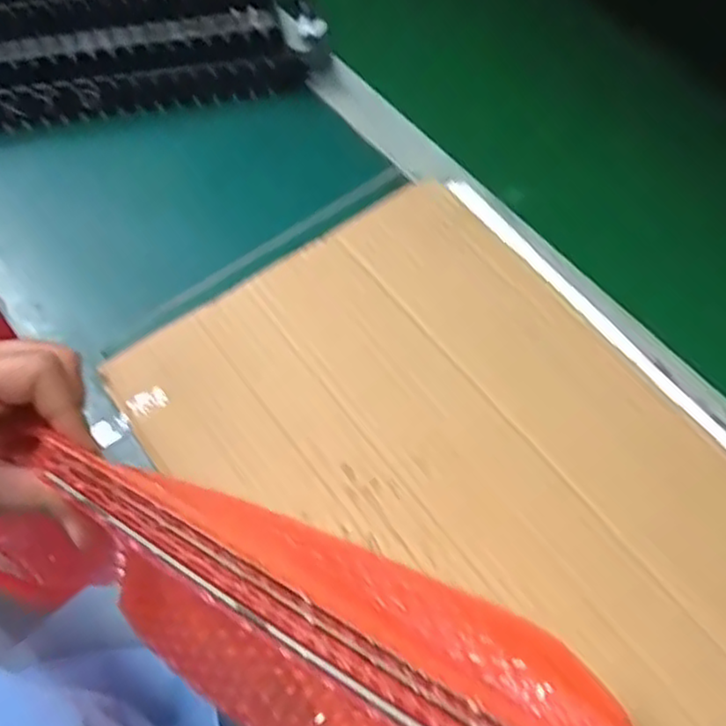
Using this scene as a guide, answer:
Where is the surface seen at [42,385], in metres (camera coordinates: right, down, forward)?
(-0.136, 0.009, 0.279)

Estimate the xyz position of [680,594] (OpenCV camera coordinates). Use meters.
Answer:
(0.192, 0.145, 0.457)

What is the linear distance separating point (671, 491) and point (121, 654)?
0.434m

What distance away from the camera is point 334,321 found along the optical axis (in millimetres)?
482

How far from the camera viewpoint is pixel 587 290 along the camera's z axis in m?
0.515

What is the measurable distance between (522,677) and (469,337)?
22.8 cm

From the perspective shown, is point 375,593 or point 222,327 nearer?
point 375,593

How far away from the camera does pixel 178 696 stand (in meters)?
0.553

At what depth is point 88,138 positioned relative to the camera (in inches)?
22.02

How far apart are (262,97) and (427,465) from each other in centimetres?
33.2

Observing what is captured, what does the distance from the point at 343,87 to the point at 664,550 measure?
1.385 feet

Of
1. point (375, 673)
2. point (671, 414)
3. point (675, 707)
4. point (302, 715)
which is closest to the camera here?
point (375, 673)

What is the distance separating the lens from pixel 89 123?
55.1cm

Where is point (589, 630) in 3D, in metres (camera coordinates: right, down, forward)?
(0.140, 0.171, 0.457)

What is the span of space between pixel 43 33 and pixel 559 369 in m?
0.500

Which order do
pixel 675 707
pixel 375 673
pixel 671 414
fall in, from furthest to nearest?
pixel 671 414 > pixel 675 707 > pixel 375 673

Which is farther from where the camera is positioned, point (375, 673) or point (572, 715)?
point (572, 715)

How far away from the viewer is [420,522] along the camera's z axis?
0.423 m

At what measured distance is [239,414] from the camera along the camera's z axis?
17.89 inches

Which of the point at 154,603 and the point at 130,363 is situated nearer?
the point at 154,603

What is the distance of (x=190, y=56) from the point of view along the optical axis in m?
0.546

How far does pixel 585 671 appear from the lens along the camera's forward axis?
36.8cm

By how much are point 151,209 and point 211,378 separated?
0.264 meters
